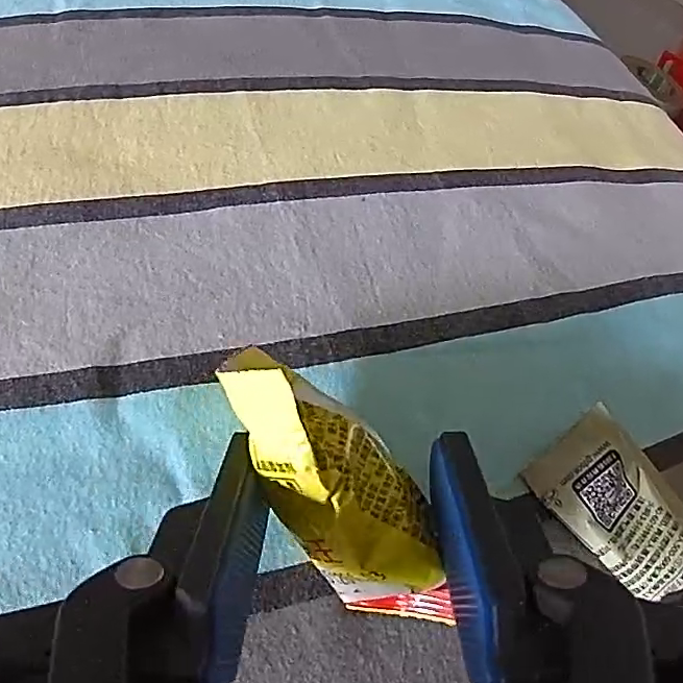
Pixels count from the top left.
true width of the yellow wrapper (centimetres)	2
the yellow wrapper depth (centimetres)	10
